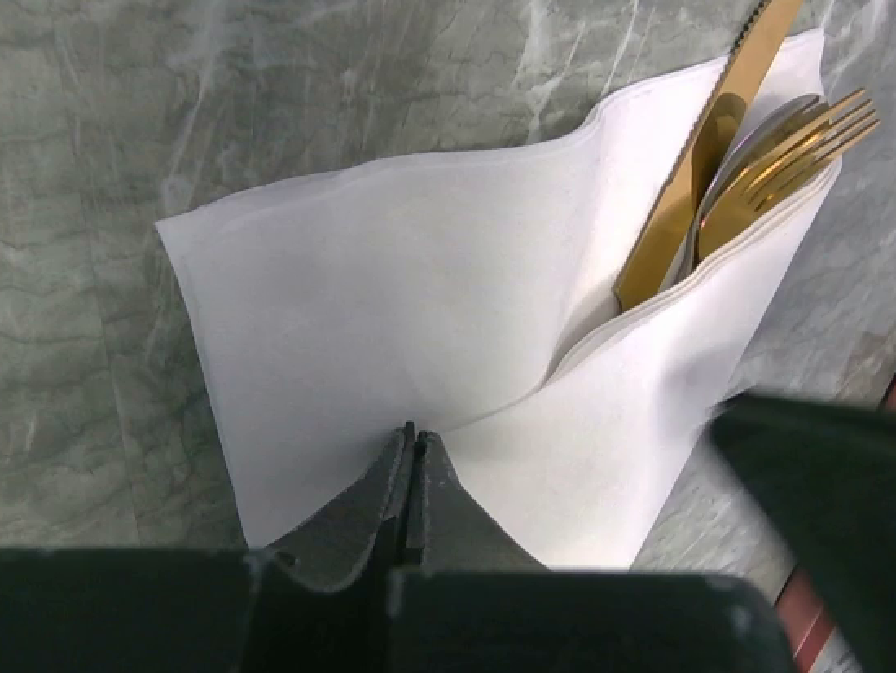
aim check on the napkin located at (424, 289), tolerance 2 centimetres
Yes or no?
No
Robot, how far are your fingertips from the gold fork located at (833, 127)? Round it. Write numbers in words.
Fourteen centimetres
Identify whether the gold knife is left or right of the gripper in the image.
Right
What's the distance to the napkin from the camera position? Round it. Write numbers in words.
Fourteen centimetres
